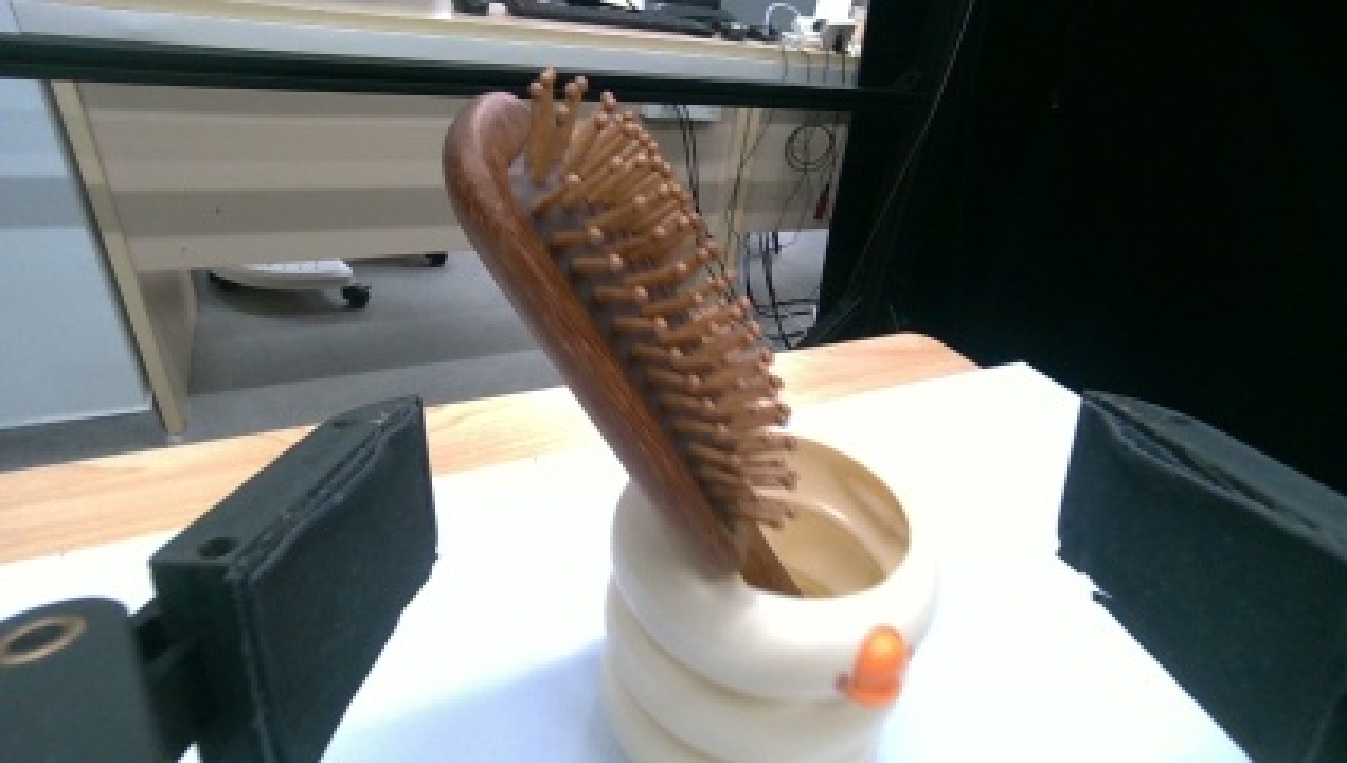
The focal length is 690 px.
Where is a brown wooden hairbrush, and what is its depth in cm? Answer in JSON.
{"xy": [582, 224], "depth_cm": 13.5}
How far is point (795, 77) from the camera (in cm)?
146.7
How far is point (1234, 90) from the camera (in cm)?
102.4
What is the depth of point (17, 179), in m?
0.995
